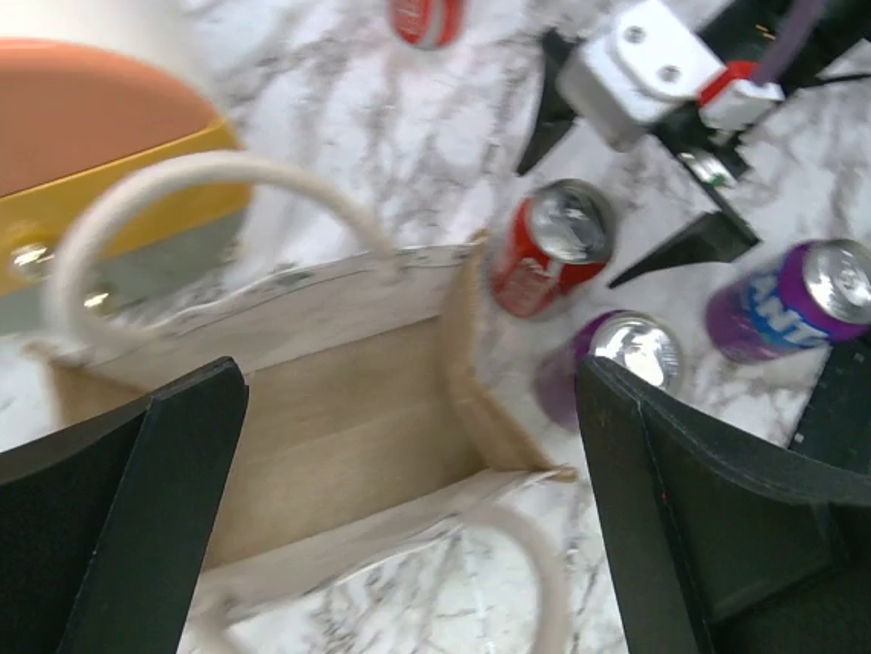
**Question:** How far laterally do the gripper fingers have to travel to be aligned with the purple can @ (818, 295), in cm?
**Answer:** Right 23.2 centimetres.

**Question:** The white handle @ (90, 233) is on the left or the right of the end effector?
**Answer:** Left.

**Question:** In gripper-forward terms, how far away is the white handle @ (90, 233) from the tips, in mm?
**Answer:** 57 millimetres.

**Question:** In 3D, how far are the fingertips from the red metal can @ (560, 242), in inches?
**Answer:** 8.5 inches.

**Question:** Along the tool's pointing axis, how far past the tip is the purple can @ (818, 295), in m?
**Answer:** 0.141 metres.

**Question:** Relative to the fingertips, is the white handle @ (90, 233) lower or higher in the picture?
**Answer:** Higher.

